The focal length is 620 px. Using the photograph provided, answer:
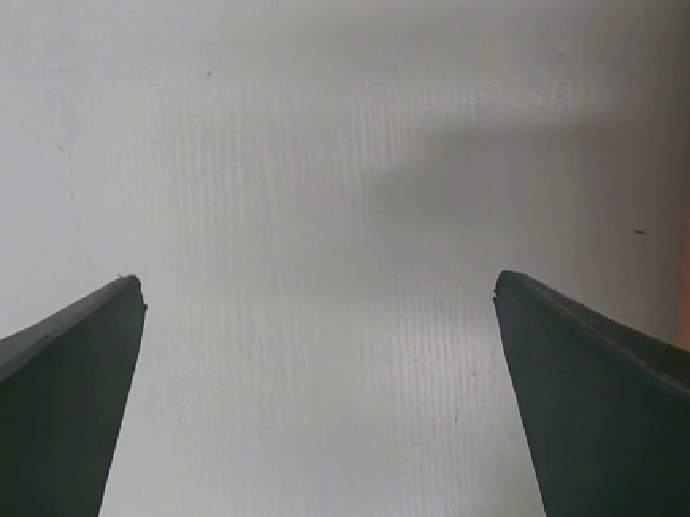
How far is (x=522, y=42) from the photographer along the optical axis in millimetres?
274

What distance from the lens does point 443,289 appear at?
1.026ft

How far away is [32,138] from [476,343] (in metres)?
0.267

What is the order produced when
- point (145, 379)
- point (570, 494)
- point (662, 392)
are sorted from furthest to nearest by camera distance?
point (145, 379)
point (570, 494)
point (662, 392)

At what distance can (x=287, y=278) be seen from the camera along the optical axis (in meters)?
0.327

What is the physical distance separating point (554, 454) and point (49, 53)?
322mm

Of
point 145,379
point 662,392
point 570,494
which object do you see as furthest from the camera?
point 145,379

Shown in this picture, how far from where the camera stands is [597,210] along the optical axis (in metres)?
0.280

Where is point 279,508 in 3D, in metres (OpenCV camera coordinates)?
(-0.037, 0.138, 0.353)

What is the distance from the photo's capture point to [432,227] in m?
0.307

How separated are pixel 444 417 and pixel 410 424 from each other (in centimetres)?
1.8

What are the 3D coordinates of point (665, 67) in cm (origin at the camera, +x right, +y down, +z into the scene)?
(13.4, -8.0, 25.9)

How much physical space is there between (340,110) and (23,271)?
216mm

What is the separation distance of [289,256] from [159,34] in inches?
5.20

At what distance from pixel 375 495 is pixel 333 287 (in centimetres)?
11.4

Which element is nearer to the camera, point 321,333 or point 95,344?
point 95,344

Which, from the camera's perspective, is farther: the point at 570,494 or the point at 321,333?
the point at 321,333

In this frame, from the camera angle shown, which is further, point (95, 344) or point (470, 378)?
point (470, 378)

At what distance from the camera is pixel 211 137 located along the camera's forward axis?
0.313m

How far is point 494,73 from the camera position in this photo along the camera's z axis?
0.918 ft

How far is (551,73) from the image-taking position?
27.4cm

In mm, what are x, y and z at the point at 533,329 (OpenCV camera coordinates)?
(38, 14, 128)

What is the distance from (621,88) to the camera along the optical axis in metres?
0.266
